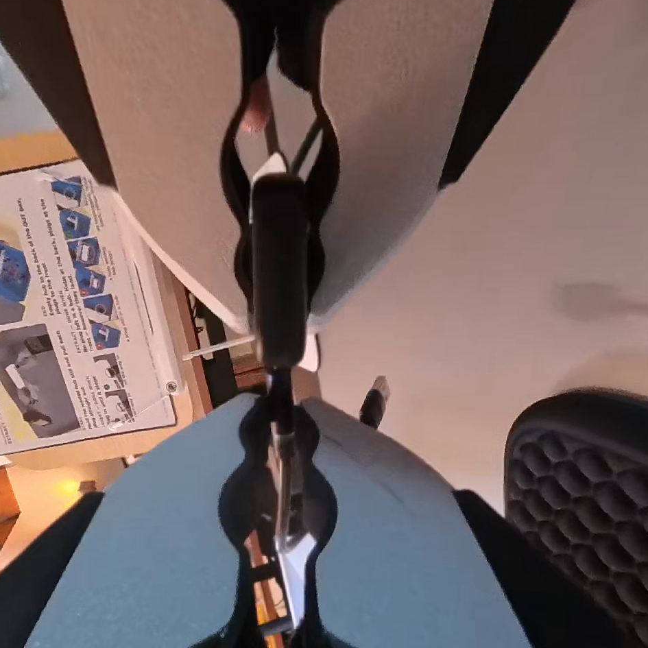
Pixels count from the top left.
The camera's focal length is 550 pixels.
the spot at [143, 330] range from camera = 59 cm
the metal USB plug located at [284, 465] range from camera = 12 cm
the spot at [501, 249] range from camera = 29 cm
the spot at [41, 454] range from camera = 60 cm
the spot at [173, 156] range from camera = 11 cm
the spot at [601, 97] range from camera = 22 cm
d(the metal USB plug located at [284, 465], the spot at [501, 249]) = 20 cm
